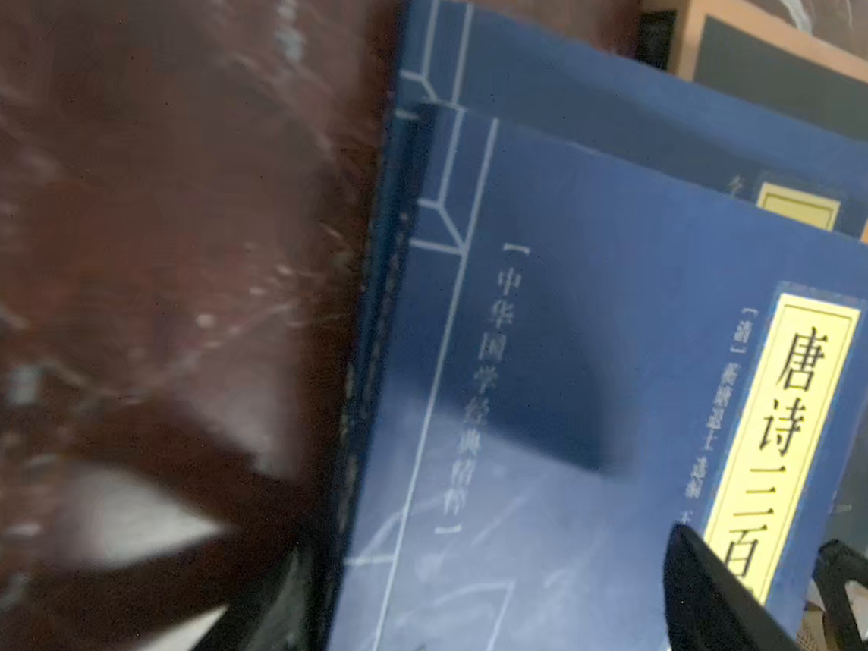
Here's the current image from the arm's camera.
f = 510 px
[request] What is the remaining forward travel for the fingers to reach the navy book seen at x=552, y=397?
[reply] 0.006 m.
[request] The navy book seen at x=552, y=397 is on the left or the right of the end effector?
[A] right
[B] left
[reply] A
